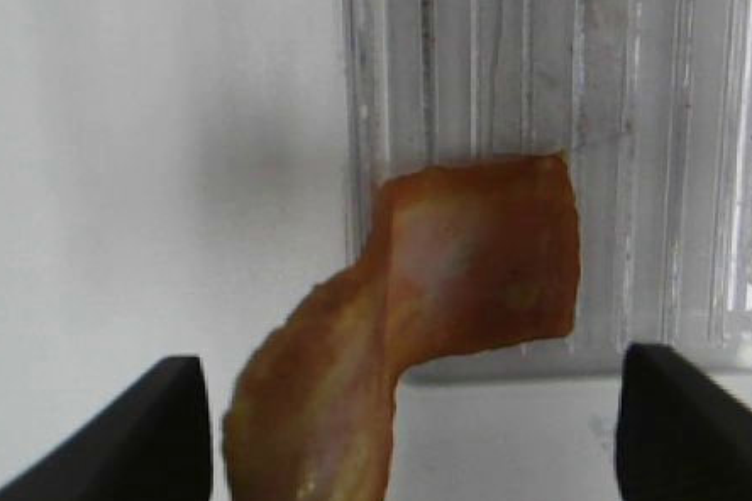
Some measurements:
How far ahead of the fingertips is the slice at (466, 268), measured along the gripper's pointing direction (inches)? Around 2.4 in to go.
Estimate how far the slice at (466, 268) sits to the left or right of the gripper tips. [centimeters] My estimate is 1.4 cm right.
